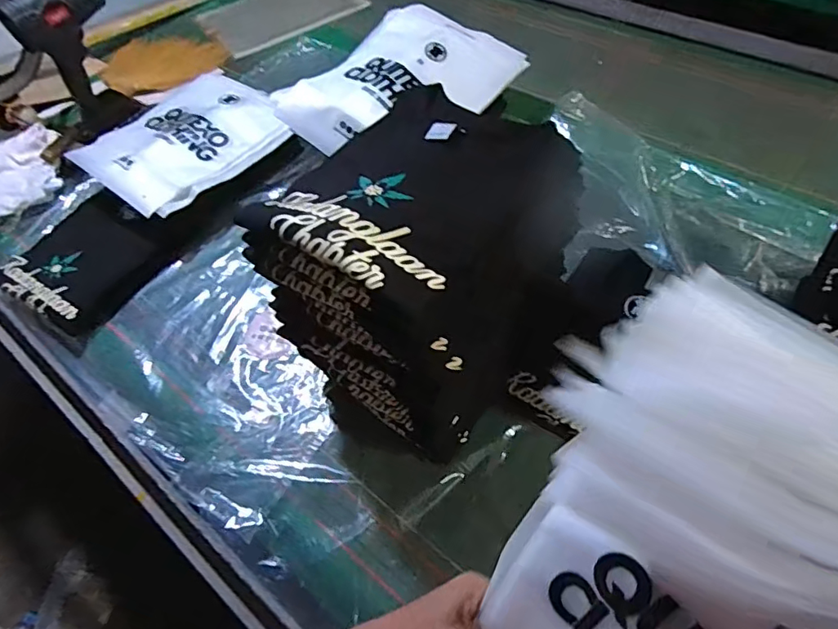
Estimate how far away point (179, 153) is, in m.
0.913
